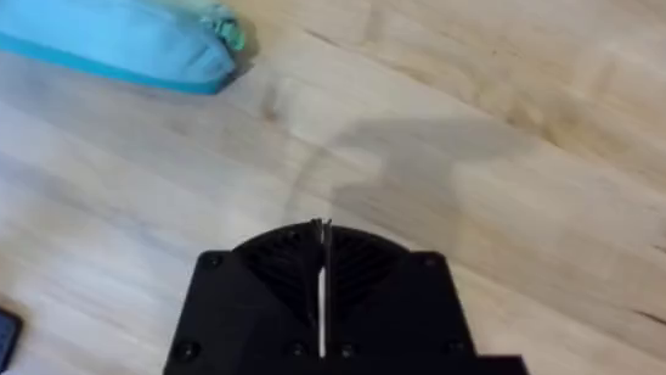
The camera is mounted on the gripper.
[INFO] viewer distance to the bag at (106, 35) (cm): 35.0
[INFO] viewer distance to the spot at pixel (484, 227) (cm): 41.5
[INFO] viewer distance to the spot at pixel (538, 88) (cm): 40.2
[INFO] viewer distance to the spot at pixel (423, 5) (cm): 39.8
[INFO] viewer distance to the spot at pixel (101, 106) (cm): 41.3
